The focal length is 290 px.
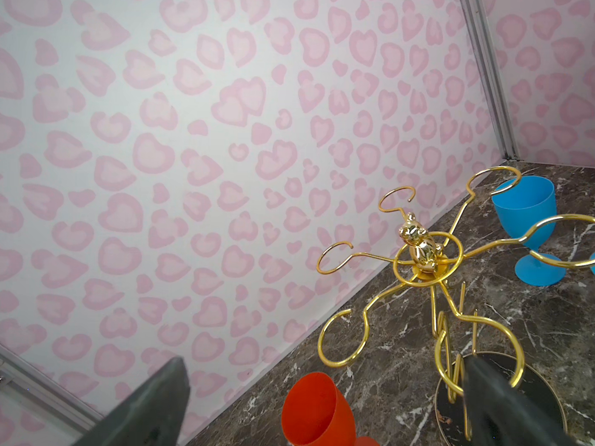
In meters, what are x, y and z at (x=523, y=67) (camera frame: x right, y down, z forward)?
(0.566, -0.364, 0.652)

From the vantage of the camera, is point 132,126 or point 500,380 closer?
point 500,380

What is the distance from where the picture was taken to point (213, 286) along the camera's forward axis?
2.166ft

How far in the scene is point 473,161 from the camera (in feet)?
2.59

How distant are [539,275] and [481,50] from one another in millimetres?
550

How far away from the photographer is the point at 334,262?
2.410 feet

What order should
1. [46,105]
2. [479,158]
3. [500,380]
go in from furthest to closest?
[479,158]
[46,105]
[500,380]

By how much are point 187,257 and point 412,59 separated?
68.2 cm

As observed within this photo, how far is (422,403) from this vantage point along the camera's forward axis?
45.2 cm

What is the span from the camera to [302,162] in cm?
65.4

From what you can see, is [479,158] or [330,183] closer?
[330,183]

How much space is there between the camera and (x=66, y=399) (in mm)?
614

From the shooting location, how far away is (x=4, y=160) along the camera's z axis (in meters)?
0.52

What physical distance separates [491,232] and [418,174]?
8.87 inches

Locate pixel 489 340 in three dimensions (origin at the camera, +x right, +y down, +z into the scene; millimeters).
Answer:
(321, 183, 458)

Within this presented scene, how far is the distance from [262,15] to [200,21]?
4.65 inches

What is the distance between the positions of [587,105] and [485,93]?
0.748 ft

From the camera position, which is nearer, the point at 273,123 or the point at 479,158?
the point at 273,123

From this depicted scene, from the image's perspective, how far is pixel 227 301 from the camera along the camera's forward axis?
676 mm

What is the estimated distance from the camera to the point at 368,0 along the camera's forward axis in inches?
23.97

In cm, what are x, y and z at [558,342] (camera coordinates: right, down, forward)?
(38.8, 16.6, 39.8)

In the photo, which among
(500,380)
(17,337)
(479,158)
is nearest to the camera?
(500,380)

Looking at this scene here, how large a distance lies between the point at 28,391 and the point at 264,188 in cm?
54.6
